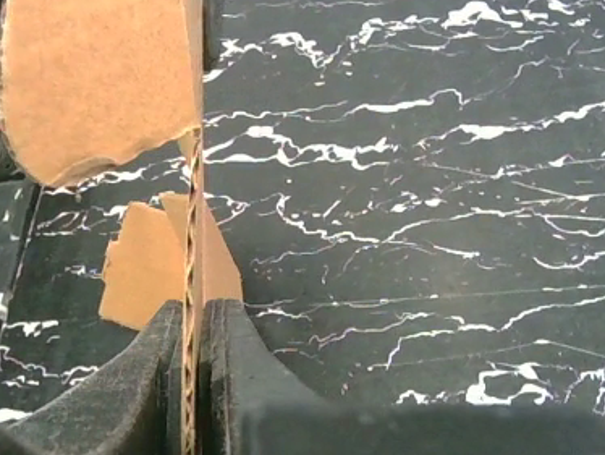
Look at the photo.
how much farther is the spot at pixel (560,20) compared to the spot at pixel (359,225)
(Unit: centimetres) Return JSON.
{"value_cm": 7.4}
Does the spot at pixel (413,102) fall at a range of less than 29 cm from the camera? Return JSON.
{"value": false}
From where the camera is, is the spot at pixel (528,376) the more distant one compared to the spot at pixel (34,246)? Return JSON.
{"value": false}
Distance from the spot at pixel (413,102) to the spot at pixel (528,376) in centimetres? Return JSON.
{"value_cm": 21.8}
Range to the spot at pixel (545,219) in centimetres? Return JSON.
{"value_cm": 40.6}
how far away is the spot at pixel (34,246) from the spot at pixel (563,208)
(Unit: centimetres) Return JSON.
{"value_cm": 37.1}
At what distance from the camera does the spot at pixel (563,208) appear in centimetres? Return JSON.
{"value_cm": 40.9}
